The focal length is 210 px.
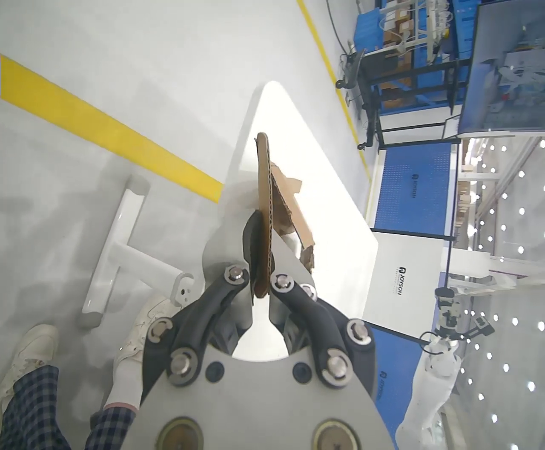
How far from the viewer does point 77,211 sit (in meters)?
0.56

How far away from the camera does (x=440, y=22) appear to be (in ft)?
5.33

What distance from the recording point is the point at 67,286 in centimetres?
55.2

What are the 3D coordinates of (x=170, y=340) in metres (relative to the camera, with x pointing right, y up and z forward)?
(-0.031, -0.038, 0.069)

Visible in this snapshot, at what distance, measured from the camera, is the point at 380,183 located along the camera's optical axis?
343.0 centimetres

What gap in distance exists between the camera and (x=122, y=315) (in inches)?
26.24

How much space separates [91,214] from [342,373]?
0.75 metres

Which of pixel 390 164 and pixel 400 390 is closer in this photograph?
pixel 400 390

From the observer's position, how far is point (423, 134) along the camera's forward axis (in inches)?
119.96

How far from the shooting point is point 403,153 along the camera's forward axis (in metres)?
3.33

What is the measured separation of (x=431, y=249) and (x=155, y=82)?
11.670 feet

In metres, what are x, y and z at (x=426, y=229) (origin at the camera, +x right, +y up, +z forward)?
(2.406, -0.004, 2.855)

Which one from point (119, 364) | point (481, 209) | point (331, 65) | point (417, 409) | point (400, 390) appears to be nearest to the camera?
point (119, 364)

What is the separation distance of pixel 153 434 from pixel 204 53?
1.10 metres

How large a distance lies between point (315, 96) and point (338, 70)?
0.64m

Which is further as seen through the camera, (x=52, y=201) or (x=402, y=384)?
(x=402, y=384)

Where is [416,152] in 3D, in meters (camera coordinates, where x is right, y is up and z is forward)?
(2.545, 1.242, 3.214)

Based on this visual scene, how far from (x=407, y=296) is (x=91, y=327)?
3.44 metres

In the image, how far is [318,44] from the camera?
4.953 feet

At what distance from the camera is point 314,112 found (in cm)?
157.9

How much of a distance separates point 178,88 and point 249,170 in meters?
0.77

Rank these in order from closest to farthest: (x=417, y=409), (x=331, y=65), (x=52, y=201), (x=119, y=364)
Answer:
(x=119, y=364) → (x=52, y=201) → (x=417, y=409) → (x=331, y=65)

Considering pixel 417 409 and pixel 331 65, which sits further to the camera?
pixel 331 65
